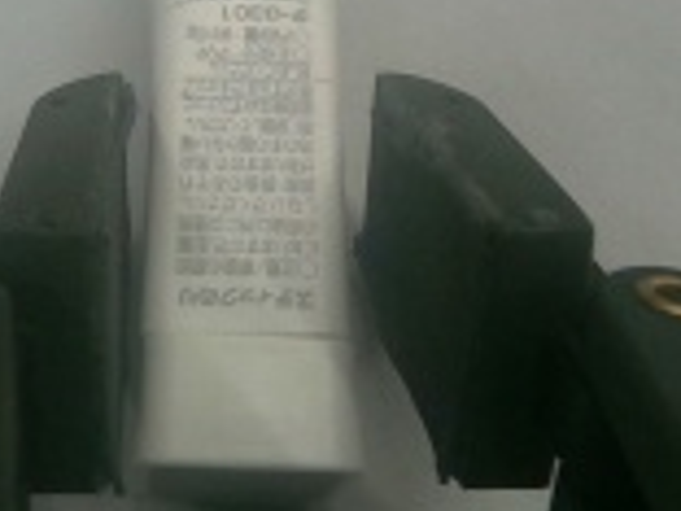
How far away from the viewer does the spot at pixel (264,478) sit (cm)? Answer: Approx. 8.1 cm.
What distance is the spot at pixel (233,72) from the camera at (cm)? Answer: Approx. 8.8 cm.
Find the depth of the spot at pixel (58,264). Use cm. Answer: Approx. 6.9 cm.
